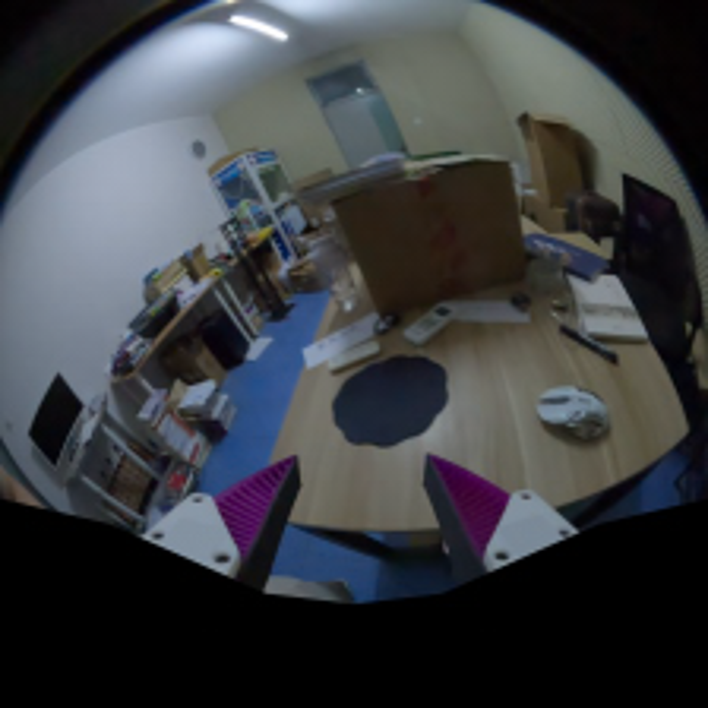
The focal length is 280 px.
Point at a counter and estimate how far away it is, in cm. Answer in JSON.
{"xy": [475, 396], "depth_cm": 42.1}
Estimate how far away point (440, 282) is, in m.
0.620
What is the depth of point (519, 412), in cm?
36.3
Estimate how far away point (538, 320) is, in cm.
47.9
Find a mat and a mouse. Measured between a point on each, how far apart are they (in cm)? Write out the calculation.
Mat: pixel (393, 399), depth ≈ 48.4 cm
Mouse: pixel (573, 409), depth ≈ 28.6 cm
Gap in the image plane ≈ 23.6 cm
Depth gap = 48.4 − 28.6 = 19.8 cm
Total distance = √(gap in the image plane² + depth gap²) = √(23.6² + 19.8²) = 30.8 cm
